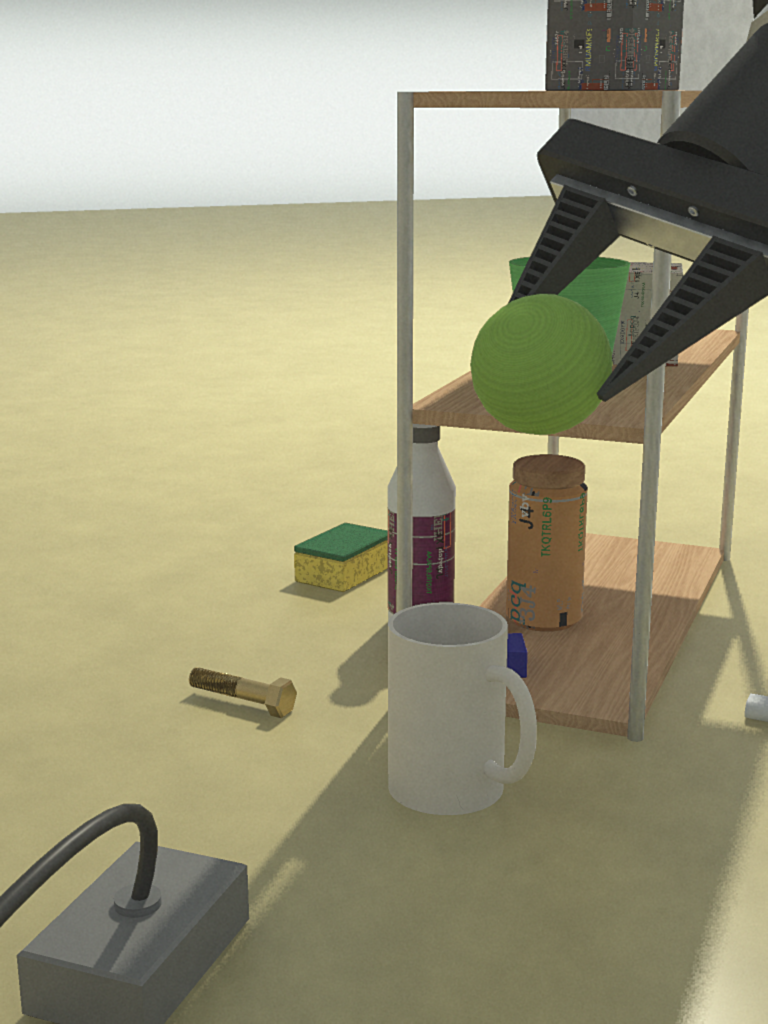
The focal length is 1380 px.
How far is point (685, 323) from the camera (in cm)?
57.0
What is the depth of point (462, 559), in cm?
134.1
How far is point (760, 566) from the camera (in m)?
1.319
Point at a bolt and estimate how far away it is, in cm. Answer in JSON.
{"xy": [248, 690], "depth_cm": 101.1}
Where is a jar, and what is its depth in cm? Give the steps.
Location: (546, 542)
Opposite edges: (543, 631), (549, 454)
Span in the image = √((549 - 543)² + (631 - 454)²) = 177 px
Actual span ≈ 14.5 cm
Distance = focal length × actual span / span in the image = 1380 × 14.5 / 177 = 113.1 cm
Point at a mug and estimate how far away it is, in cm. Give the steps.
Location: (452, 709)
Opposite edges: (462, 603), (462, 813)
Span in the image = 813 - 603 = 210 px
Actual span ≈ 13.5 cm
Distance = focal length × actual span / span in the image = 1380 × 13.5 / 210 = 88.7 cm
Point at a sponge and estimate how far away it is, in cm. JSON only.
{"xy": [341, 557], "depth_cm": 124.2}
